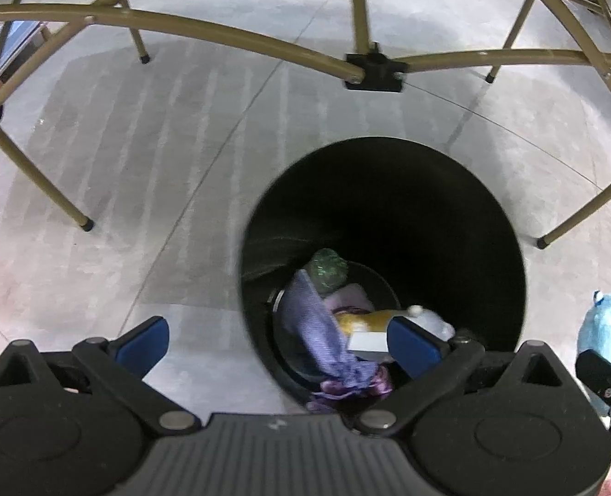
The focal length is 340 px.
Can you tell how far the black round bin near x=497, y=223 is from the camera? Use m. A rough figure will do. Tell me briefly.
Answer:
0.25 metres or so.
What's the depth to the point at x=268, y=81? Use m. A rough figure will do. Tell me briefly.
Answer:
The point at x=268, y=81 sits about 0.64 metres away.
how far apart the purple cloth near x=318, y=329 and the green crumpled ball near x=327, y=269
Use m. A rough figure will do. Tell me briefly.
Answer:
0.12 metres
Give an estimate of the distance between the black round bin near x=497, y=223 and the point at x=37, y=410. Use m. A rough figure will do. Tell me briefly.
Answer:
It's about 0.30 metres.
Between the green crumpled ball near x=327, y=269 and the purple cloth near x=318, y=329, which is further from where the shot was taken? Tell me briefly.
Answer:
It's the green crumpled ball.
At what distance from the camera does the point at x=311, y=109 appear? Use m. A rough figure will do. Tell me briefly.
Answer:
It's 0.62 metres away.
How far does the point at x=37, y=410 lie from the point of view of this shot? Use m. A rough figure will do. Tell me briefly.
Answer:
About 0.05 metres.
